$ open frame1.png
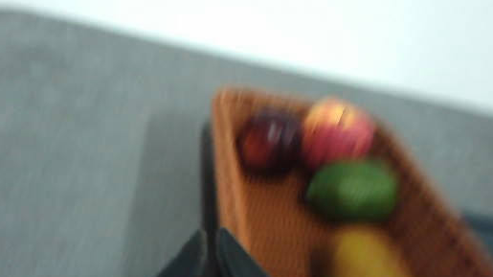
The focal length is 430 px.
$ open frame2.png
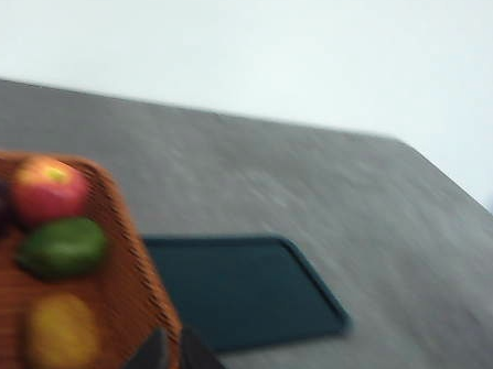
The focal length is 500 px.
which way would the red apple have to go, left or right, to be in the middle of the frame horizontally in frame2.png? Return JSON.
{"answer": "right"}

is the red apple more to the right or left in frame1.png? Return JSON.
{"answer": "right"}

